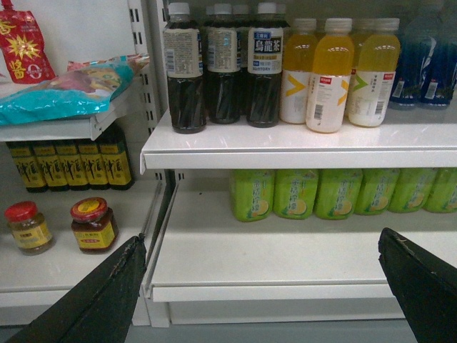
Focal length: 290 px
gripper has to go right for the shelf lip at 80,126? nope
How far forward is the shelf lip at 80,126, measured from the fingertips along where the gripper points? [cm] 34.1
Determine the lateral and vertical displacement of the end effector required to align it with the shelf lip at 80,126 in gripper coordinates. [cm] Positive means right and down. (-23.9, 8.8)
